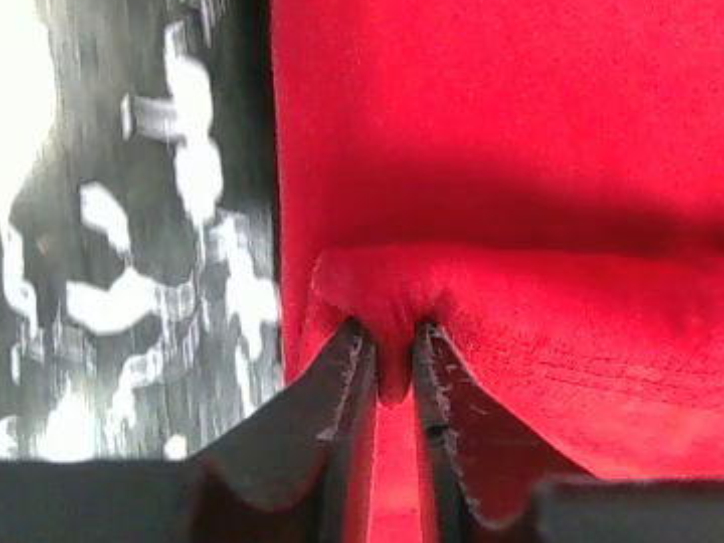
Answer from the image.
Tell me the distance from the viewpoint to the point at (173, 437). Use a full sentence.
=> From where the picture was taken, the point at (173, 437) is about 19.1 centimetres away.
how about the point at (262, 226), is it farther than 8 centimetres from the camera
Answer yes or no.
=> yes
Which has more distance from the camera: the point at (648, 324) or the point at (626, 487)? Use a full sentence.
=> In terms of distance to the camera, between the point at (626, 487) and the point at (648, 324) the larger belongs to the point at (648, 324).
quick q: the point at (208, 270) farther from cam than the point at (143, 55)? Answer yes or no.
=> yes
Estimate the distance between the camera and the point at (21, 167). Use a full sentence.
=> From the lens, the point at (21, 167) is about 14.4 centimetres away.
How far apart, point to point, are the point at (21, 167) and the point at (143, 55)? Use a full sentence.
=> Measured point to point, the point at (21, 167) and the point at (143, 55) are 3.2 centimetres apart.
